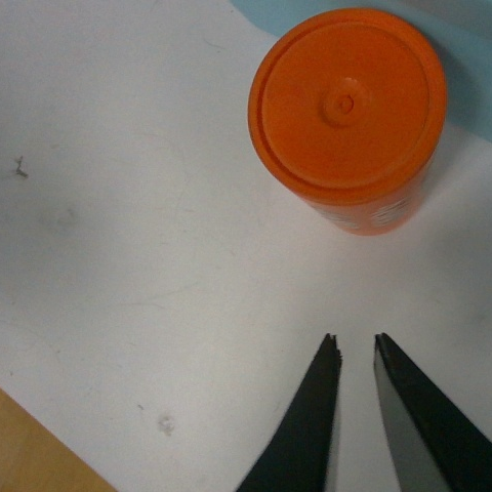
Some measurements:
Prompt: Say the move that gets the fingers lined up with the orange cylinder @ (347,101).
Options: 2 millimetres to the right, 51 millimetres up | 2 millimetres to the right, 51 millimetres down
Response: 2 millimetres to the right, 51 millimetres up

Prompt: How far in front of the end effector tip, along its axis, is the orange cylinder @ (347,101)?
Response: 29 millimetres

